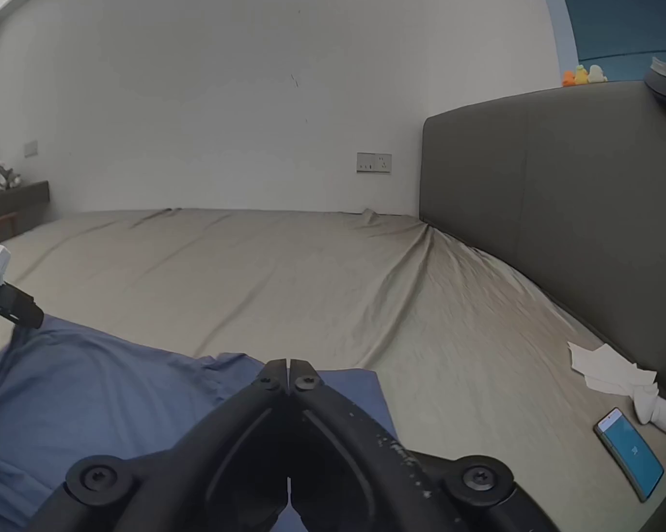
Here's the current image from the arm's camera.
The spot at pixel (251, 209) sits 129.4 cm from the camera.
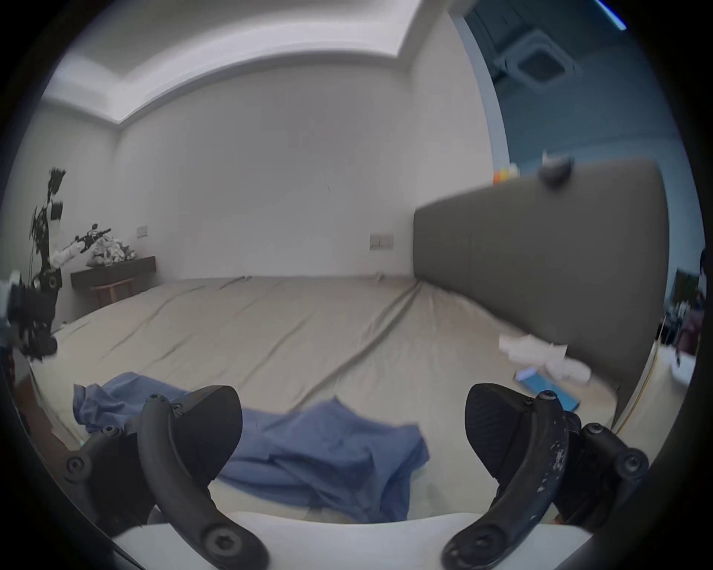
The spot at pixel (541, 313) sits 44.9 cm from the camera.
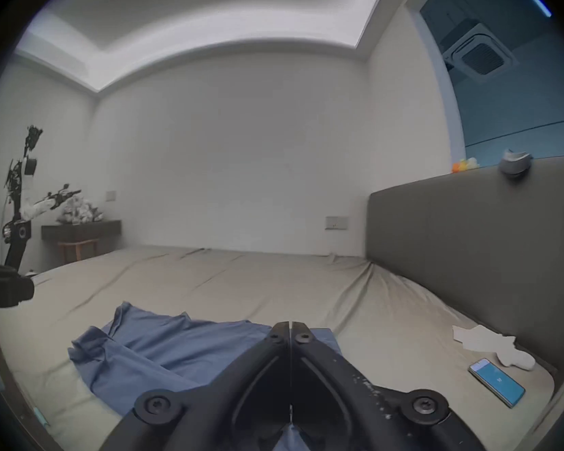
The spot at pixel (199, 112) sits 141.7 cm from the camera.
